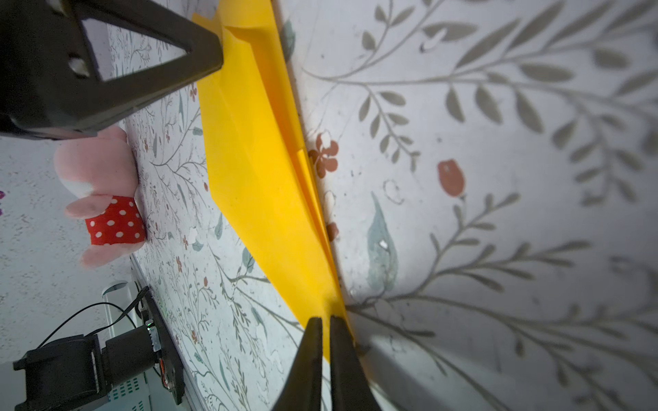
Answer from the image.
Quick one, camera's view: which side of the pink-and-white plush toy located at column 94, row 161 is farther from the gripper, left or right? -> left
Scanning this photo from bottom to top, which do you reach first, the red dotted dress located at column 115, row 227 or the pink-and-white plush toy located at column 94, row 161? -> the red dotted dress
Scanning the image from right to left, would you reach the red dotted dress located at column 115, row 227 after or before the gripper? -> after
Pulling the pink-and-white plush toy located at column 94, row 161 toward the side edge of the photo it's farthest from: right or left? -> right
